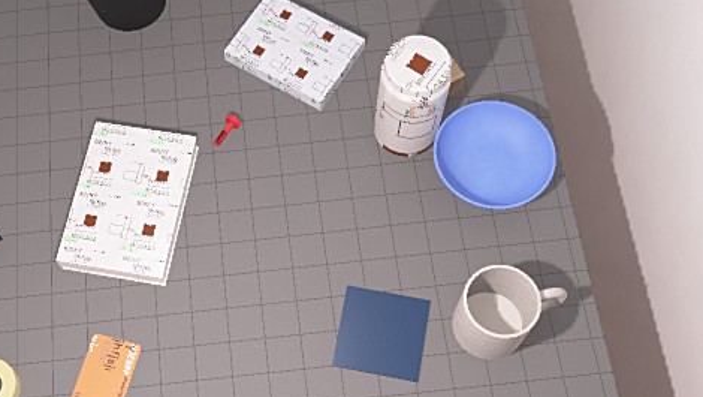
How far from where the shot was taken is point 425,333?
1.017 m

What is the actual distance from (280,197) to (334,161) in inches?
3.00

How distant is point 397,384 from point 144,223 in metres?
0.323

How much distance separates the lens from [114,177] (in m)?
1.054

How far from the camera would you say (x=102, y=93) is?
3.698ft

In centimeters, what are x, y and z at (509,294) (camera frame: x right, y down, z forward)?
(16.6, 10.2, 102.3)

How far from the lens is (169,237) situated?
3.368 ft

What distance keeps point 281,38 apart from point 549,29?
503mm

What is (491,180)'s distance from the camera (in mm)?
1094

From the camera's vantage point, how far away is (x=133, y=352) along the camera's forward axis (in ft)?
3.264

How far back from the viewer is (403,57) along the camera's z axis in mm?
992

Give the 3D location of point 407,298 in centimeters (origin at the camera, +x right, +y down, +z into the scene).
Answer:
(6.0, 10.8, 103.3)

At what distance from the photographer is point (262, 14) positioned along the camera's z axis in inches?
45.56
